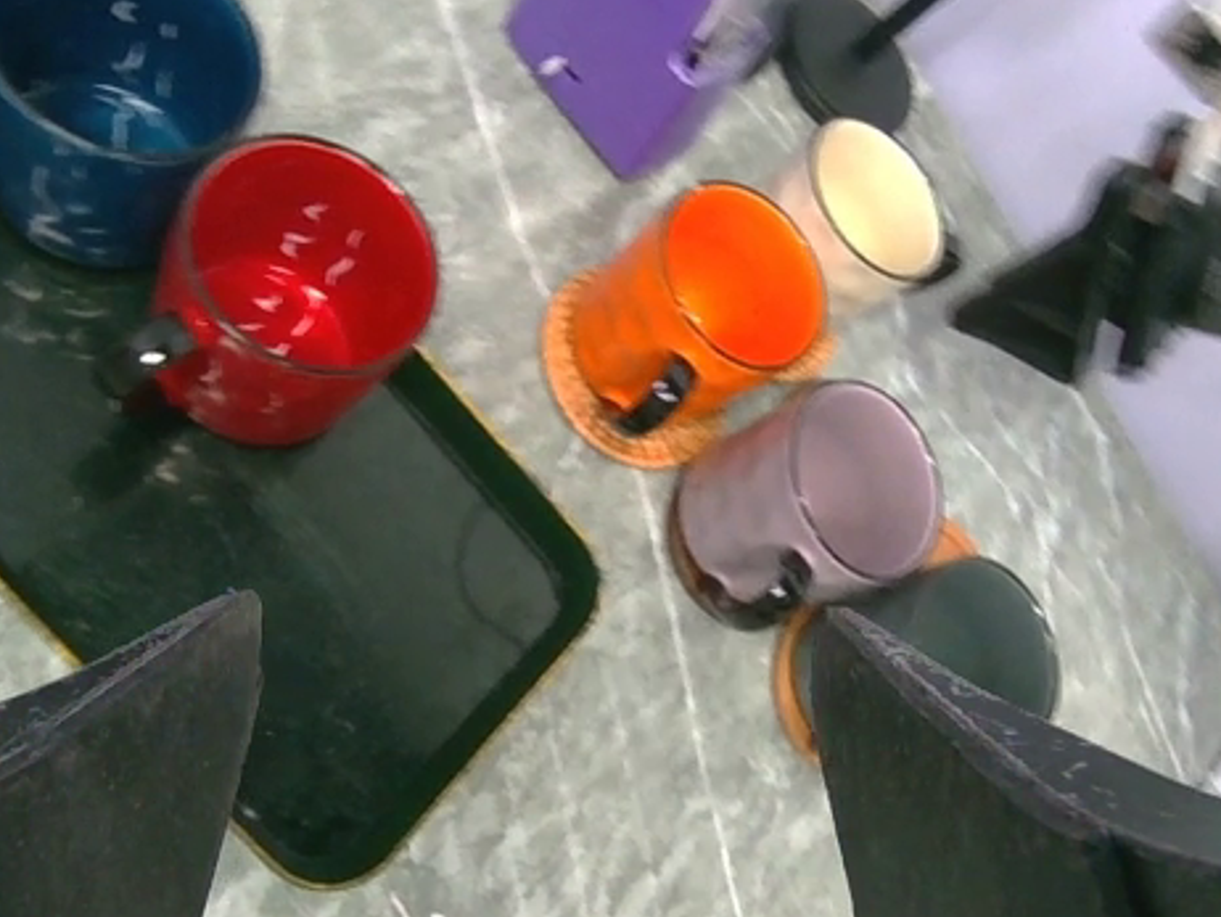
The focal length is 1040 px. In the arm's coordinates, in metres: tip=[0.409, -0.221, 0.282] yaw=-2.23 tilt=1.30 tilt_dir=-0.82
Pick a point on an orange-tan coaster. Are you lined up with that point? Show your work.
Orange-tan coaster: at (675, 450)
Spot straight below the gripper: (197, 788)
Error right in the image ≈ 0.199 m
Error up in the image ≈ 0.172 m
Image right, in the arm's axes = (cos(yaw), sin(yaw)) = (cos(-2.23), sin(-2.23)) = (-0.612, -0.790)
Image up, in the arm's axes = (-sin(yaw), cos(yaw)) = (0.790, -0.612)
Move = error right × image right + error up × image up = 0.199 × (-0.612, -0.790) + 0.172 × (0.790, -0.612) = (0.014, -0.262) m
Target = tip + move = (0.409, -0.221) + (0.014, -0.262) = (0.423, -0.483) m
Length of the move = √(0.014² + (-0.262)²) = 0.262 m
Lined up (within 0.02 m)? 0.262 ≥ 0.02, so no
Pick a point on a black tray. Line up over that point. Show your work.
Black tray: at (424, 582)
Spot straight below the gripper: (197, 788)
Error right in the image ≈ 0.077 m
Error up in the image ≈ 0.087 m
Image right, in the arm's axes = (cos(yaw), sin(yaw)) = (cos(-2.23), sin(-2.23)) = (-0.612, -0.790)
Image up, in the arm's axes = (-sin(yaw), cos(yaw)) = (0.790, -0.612)
Move = error right × image right + error up × image up = 0.077 × (-0.612, -0.790) + 0.087 × (0.790, -0.612) = (0.022, -0.114) m
Target = tip + move = (0.409, -0.221) + (0.022, -0.114) = (0.431, -0.335) m
Length of the move = √(0.022² + (-0.114)²) = 0.116 m
Already lined up (within 0.02 m)? 0.116 ≥ 0.02, so no
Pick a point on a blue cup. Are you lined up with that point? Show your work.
Blue cup: at (107, 54)
Spot straight below the gripper: (197, 788)
Error right in the image ≈ -0.078 m
Error up in the image ≈ 0.256 m
Image right, in the arm's axes = (cos(yaw), sin(yaw)) = (cos(-2.23), sin(-2.23)) = (-0.612, -0.790)
Image up, in the arm's axes = (-sin(yaw), cos(yaw)) = (0.790, -0.612)
Move = error right × image right + error up × image up = -0.078 × (-0.612, -0.790) + 0.256 × (0.790, -0.612) = (0.250, -0.095) m
Target = tip + move = (0.409, -0.221) + (0.250, -0.095) = (0.659, -0.316) m
Length of the move = √(0.250² + (-0.095)²) = 0.267 m
Lined up (within 0.02 m)? 0.267 ≥ 0.02, so no
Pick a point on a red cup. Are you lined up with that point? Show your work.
Red cup: at (299, 260)
Spot straight below the gripper: (197, 788)
Error right in the image ≈ 0.004 m
Error up in the image ≈ 0.196 m
Image right, in the arm's axes = (cos(yaw), sin(yaw)) = (cos(-2.23), sin(-2.23)) = (-0.612, -0.790)
Image up, in the arm's axes = (-sin(yaw), cos(yaw)) = (0.790, -0.612)
Move = error right × image right + error up × image up = 0.004 × (-0.612, -0.790) + 0.196 × (0.790, -0.612) = (0.152, -0.123) m
Target = tip + move = (0.409, -0.221) + (0.152, -0.123) = (0.561, -0.344) m
Length of the move = √(0.152² + (-0.123)²) = 0.196 m
Lined up (within 0.02 m)? 0.196 ≥ 0.02, so no
